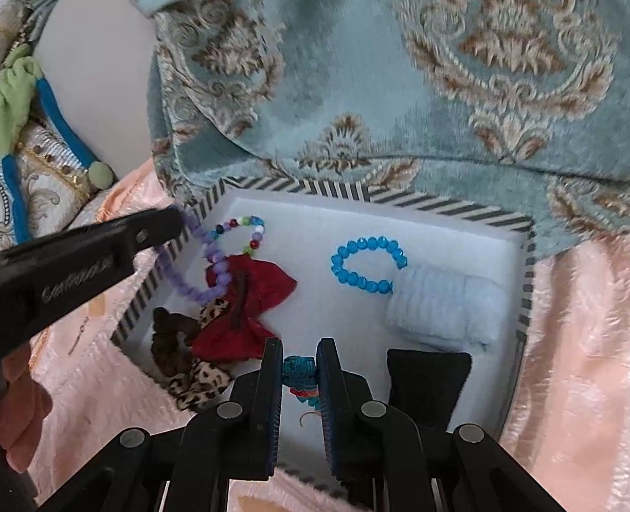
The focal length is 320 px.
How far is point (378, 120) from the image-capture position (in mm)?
288

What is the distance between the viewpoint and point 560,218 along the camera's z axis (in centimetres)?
21.7

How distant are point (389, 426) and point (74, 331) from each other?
44.6 centimetres

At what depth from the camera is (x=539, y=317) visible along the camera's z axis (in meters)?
0.19

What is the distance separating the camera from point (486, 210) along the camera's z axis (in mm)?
224

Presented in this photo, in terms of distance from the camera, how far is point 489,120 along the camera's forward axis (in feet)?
0.78

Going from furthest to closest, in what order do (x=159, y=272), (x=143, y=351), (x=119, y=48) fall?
(x=119, y=48) > (x=159, y=272) > (x=143, y=351)

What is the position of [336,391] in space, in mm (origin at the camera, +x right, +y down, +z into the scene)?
(7, 40, 87)

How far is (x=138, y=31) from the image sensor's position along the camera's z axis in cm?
34.7

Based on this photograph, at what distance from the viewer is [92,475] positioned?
4.5cm

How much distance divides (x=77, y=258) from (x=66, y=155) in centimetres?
78.5

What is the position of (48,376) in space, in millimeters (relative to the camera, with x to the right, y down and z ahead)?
(-360, 162, 293)

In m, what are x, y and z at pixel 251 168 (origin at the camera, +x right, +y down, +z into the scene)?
(-0.078, -0.109, 0.376)

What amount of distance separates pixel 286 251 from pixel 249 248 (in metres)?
0.04

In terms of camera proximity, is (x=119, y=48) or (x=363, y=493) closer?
(x=363, y=493)

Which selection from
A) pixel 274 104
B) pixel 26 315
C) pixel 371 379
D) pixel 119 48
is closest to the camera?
pixel 26 315

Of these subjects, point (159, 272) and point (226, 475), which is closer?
point (226, 475)

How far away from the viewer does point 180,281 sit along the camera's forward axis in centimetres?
31.5

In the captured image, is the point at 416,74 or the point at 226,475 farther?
the point at 416,74

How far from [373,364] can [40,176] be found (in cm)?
80.7

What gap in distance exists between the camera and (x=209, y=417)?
7.1cm

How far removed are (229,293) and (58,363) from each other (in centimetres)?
29.3

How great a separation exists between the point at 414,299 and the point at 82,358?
13.18 inches
